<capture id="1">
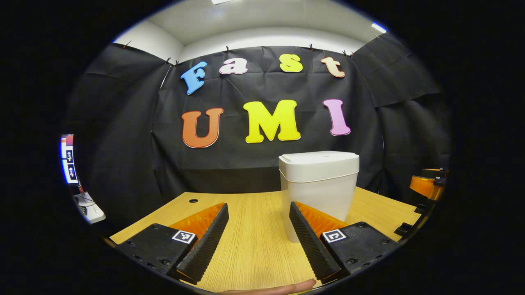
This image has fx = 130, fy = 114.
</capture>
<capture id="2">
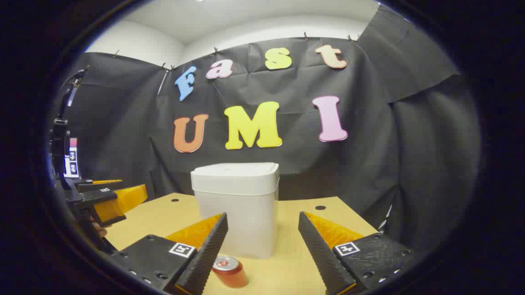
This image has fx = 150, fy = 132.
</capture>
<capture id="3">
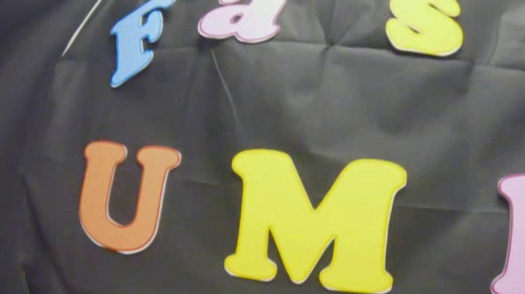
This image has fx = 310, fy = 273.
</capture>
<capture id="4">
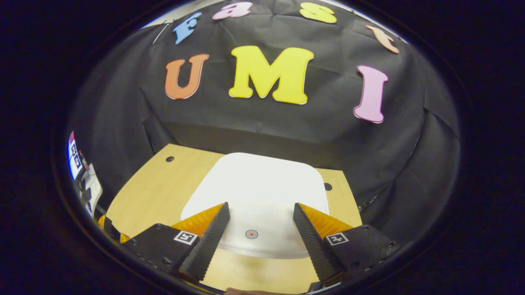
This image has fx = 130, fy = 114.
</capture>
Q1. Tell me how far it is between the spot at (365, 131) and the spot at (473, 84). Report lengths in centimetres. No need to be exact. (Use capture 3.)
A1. approximately 29 centimetres

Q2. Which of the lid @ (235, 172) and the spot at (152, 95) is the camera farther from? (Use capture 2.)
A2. the spot at (152, 95)

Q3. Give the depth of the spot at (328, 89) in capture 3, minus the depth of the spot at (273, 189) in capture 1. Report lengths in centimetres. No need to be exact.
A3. -10 centimetres

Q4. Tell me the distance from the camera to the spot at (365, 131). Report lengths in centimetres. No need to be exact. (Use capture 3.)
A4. approximately 59 centimetres

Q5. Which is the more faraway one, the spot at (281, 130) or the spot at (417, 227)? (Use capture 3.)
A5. the spot at (281, 130)

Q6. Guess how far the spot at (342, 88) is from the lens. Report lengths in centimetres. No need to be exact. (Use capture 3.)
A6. approximately 63 centimetres

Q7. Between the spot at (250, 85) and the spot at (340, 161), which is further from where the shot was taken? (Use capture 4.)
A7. the spot at (340, 161)

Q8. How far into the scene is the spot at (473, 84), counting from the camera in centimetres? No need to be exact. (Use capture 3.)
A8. approximately 55 centimetres

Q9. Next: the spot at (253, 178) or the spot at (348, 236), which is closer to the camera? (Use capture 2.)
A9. the spot at (348, 236)

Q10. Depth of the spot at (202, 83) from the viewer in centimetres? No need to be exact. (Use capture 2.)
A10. approximately 98 centimetres

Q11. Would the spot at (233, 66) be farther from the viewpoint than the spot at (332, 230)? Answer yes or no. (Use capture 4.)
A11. yes

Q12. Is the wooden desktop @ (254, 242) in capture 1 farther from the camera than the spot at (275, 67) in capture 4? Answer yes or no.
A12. no

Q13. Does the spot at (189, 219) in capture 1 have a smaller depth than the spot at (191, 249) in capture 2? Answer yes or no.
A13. no

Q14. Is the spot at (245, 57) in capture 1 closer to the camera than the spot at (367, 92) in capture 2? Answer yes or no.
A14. no

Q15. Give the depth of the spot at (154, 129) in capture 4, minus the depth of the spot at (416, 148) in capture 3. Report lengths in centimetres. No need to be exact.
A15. 16 centimetres

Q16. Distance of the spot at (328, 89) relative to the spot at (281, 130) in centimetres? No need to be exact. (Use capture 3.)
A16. approximately 14 centimetres

